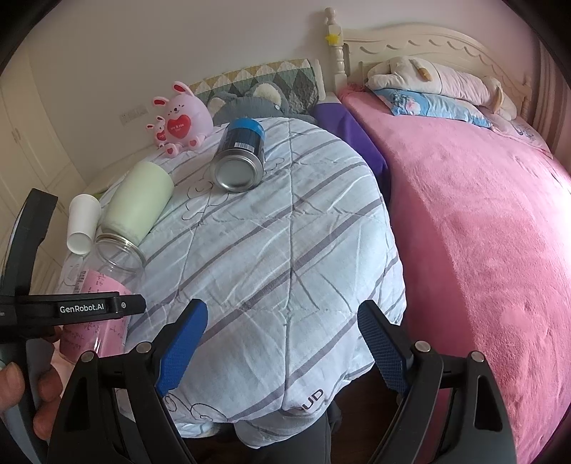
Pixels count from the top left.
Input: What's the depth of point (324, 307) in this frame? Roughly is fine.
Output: 16 cm
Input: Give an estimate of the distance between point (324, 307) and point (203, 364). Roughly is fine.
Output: 10 cm
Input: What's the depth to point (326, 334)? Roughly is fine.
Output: 15 cm
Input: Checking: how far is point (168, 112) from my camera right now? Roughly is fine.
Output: 36 cm
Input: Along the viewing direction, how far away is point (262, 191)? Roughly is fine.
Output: 26 cm
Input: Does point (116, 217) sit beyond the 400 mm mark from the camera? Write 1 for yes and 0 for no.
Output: 0
